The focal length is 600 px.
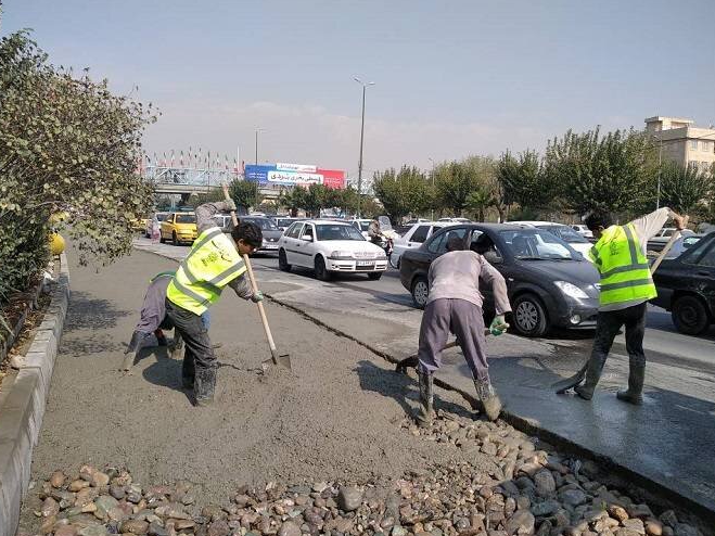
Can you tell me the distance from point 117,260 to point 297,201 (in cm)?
5263

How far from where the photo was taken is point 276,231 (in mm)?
24840

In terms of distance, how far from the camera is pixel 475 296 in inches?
183

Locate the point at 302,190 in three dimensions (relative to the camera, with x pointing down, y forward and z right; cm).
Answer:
(-907, 7056, -646)

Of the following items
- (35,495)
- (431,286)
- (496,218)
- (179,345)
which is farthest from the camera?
(496,218)

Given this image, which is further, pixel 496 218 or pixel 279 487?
pixel 496 218

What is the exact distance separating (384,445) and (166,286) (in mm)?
2888

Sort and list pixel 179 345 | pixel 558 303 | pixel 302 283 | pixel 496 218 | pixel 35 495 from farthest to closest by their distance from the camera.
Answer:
pixel 496 218
pixel 302 283
pixel 558 303
pixel 179 345
pixel 35 495

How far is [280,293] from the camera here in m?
12.1

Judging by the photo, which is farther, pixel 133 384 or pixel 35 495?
pixel 133 384

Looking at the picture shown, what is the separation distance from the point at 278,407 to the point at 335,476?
115cm

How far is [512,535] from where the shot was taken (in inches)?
135

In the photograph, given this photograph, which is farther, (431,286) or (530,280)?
(530,280)

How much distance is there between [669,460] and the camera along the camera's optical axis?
398 centimetres

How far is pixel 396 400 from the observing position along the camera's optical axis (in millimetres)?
5274

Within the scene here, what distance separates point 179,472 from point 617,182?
1234 inches

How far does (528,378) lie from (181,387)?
3.36 m

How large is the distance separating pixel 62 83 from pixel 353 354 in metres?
4.48

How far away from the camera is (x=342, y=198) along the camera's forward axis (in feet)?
216

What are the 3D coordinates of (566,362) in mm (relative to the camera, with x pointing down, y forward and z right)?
(1060, 6734, 2340)

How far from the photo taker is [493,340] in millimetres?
7744

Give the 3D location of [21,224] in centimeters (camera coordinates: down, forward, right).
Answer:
(-48, 661, -366)

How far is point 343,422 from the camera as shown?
188 inches
